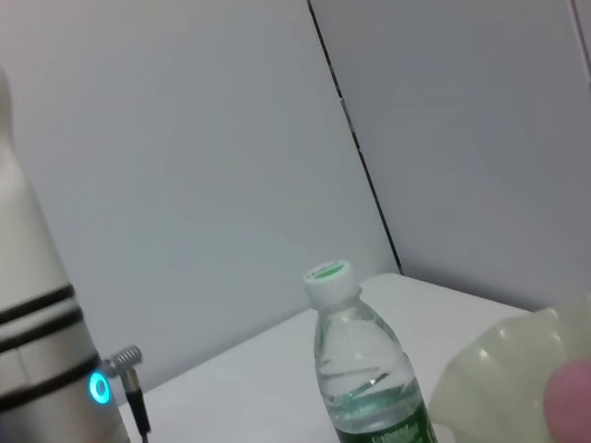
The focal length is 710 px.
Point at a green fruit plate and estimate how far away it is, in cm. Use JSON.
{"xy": [500, 390], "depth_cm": 51.0}
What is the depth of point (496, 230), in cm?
68.6
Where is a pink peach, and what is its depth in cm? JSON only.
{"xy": [585, 409], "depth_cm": 44.2}
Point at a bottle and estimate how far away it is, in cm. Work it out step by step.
Location: (374, 414)
Edge pixels: (326, 406), (414, 375)
Apparent size = √((414 − 326)² + (406 − 375)²) = 93 px
Real size ≈ 5.7 cm
Depth = focal length × real size / apparent size = 710 × 5.7 / 93 = 43.5 cm
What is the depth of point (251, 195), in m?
0.849
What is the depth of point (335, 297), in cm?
42.0
